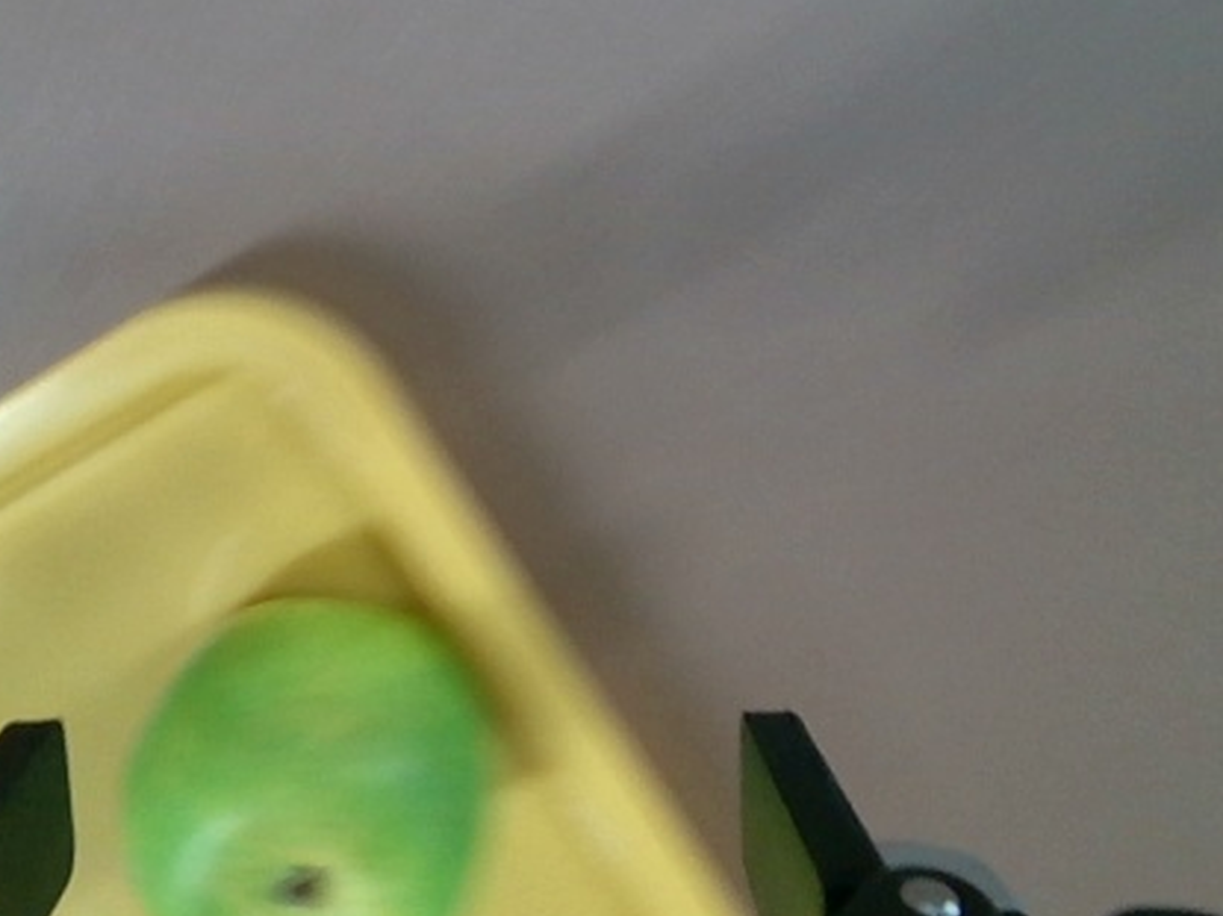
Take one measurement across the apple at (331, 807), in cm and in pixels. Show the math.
Physical size: about 7.5 cm
Edge pixels: (129, 774), (484, 833)
Apparent size = sqrt((484 - 129)^2 + (833 - 774)^2) = 360 px
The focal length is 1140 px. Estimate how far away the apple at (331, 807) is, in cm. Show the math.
Distance from the camera = focal length * physical size / apparent size = 1140 * 7.5 / 360 = 23.8 cm
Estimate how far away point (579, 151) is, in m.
0.239
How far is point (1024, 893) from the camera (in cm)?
29.7
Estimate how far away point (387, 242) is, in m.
0.243
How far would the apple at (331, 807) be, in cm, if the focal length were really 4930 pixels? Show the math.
Distance from the camera = focal length * physical size / apparent size = 4930 * 7.5 / 360 = 102.7 cm
